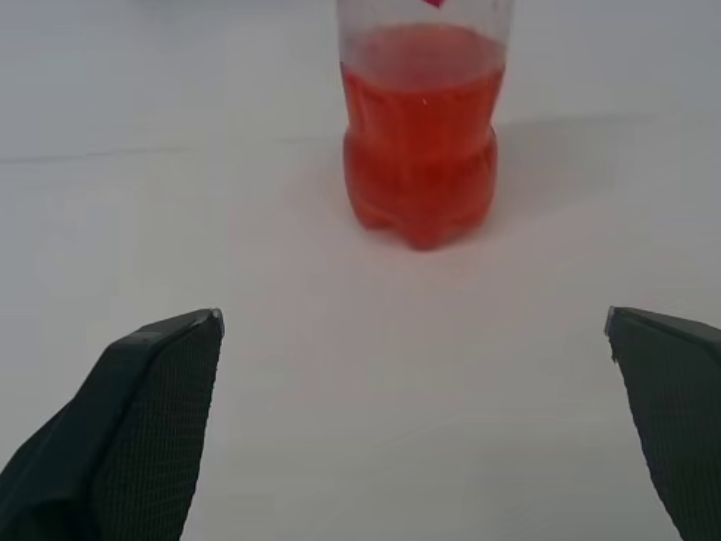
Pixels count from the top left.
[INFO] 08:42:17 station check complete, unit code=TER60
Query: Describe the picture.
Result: A clear plastic bottle with red liquid in it stands on a white surface, with two dark ridged gripper fingers spread apart in the foreground.
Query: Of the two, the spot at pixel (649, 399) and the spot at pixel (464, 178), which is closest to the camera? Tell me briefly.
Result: The spot at pixel (649, 399) is closest.
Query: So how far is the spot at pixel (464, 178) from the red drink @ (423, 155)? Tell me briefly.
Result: 0.021 m or so.
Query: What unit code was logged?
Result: The logged unit code is TER60.
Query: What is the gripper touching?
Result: The gripper isn't holding or touching anything.
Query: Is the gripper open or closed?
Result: The gripper is open.
